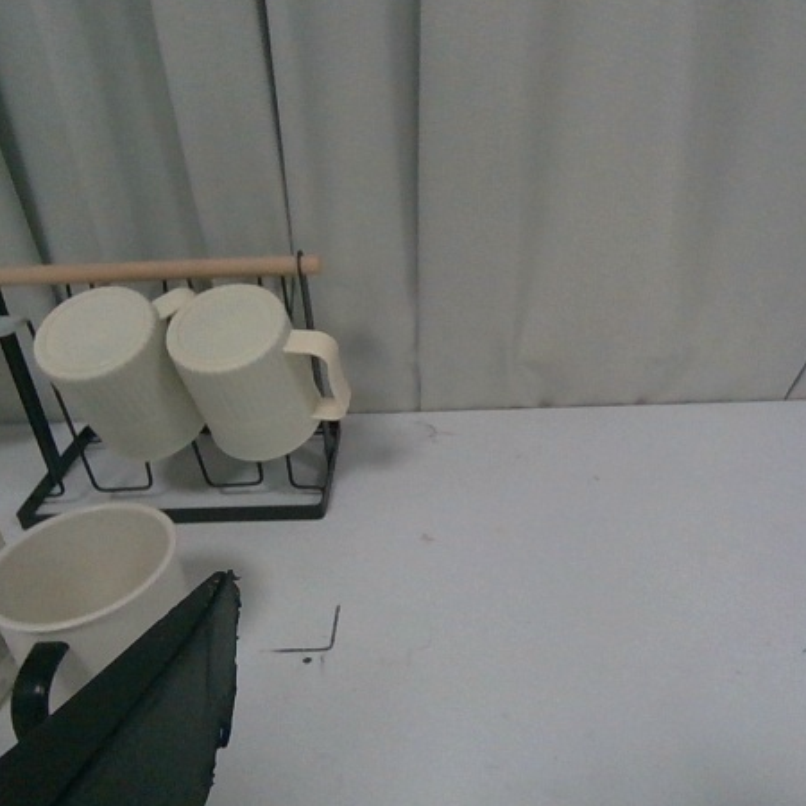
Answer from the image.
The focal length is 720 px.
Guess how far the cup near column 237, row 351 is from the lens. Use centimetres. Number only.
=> 42.8
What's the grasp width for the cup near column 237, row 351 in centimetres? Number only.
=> 9.1
